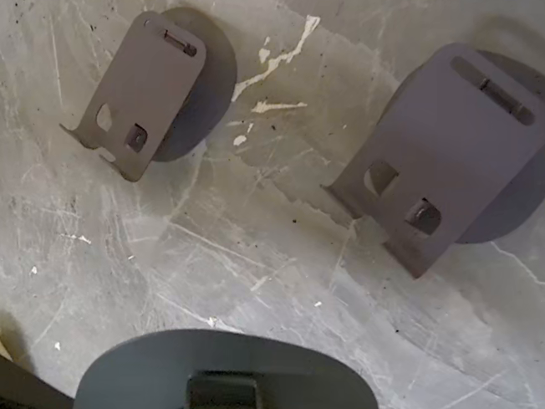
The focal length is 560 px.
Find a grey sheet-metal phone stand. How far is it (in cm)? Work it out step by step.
Position in the image: (455, 169)
Edge pixels: (383, 229), (541, 75)
Size in the image = √((541 − 383)² + (229 − 75)²) = 221 px
True size ≈ 9.5 cm
Depth = focal length × true size ÷ size in the image = 560 × 9.5 ÷ 221 = 24.1 cm
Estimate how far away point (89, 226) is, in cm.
35.0
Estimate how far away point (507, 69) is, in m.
0.260
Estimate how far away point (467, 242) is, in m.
0.260
